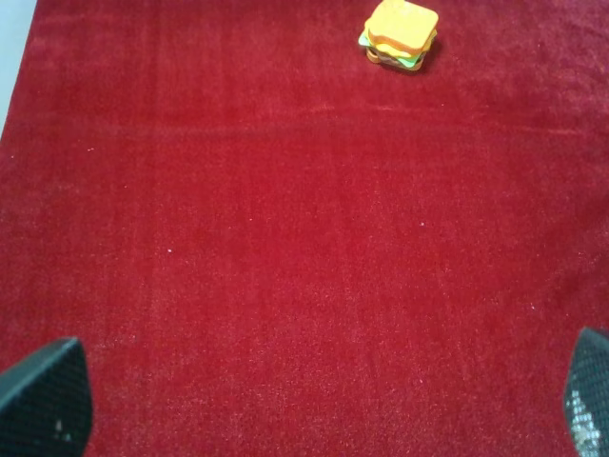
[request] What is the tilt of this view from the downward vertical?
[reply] approximately 31 degrees
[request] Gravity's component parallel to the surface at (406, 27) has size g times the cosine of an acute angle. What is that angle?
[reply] approximately 82 degrees
